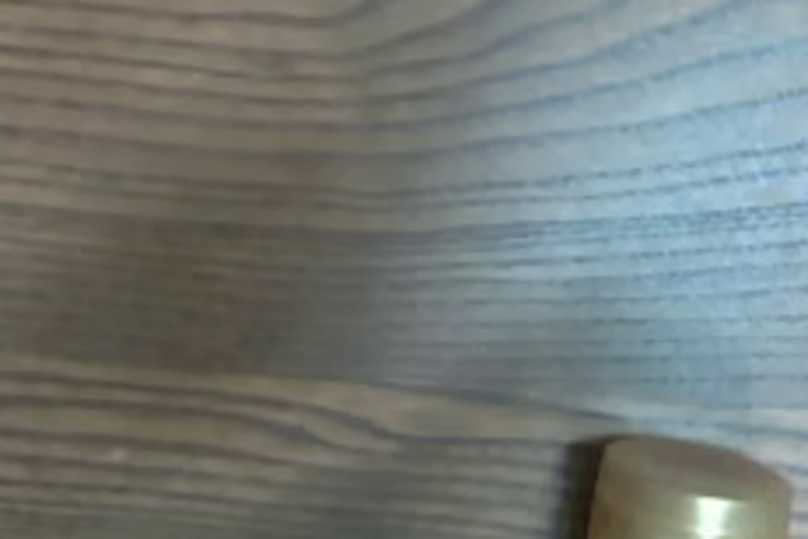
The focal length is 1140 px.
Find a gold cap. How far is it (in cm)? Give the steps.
Pixel: (687, 505)
Opposite edges: (592, 505), (786, 537)
Size in pixels = √((786 - 592)² + (537 - 505)²) = 197 px
True size ≈ 4.6 cm
Depth = focal length × true size / size in pixels = 1140 × 4.6 / 197 = 26.6 cm
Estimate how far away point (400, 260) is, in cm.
30.7
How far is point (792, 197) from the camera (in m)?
0.312
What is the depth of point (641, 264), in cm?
30.9
